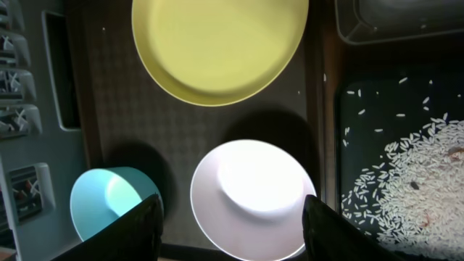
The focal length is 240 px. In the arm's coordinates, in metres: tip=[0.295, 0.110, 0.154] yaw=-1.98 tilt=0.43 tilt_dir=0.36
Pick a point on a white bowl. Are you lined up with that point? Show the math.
White bowl: at (251, 184)
Where the gripper would land: (274, 149)
Offset right in the picture: about -0.026 m
Offset up in the picture: about -0.046 m
Picture right, in the arm's axes = (cos(yaw), sin(yaw)) = (cos(-1.98), sin(-1.98)) = (-0.398, -0.917)
Picture up, in the arm's axes = (-sin(yaw), cos(yaw)) = (0.917, -0.398)
Move = offset right * picture right + offset up * picture up = -0.026 * (-0.398, -0.917) + (-0.046) * (0.917, -0.398) = (-0.032, 0.042) m
New position = tip + move = (0.295, 0.110) + (-0.032, 0.042) = (0.263, 0.152) m
Length of the move = sqrt((-0.032)^2 + 0.042^2) = 0.053 m
Lined up (within 0.02 m)? 0.053 >= 0.02, so no
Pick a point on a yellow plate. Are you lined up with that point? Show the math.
Yellow plate: at (216, 44)
Where the gripper would land: (274, 149)
Offset right in the picture: about -0.066 m
Offset up in the picture: about 0.105 m
Picture right, in the arm's axes = (cos(yaw), sin(yaw)) = (cos(-1.98), sin(-1.98)) = (-0.398, -0.917)
Picture up, in the arm's axes = (-sin(yaw), cos(yaw)) = (0.917, -0.398)
Move = offset right * picture right + offset up * picture up = -0.066 * (-0.398, -0.917) + 0.105 * (0.917, -0.398) = (0.123, 0.019) m
New position = tip + move = (0.295, 0.110) + (0.123, 0.019) = (0.418, 0.129) m
Length of the move = sqrt(0.123^2 + 0.019^2) = 0.124 m
Lined up (within 0.02 m)? 0.124 >= 0.02, so no
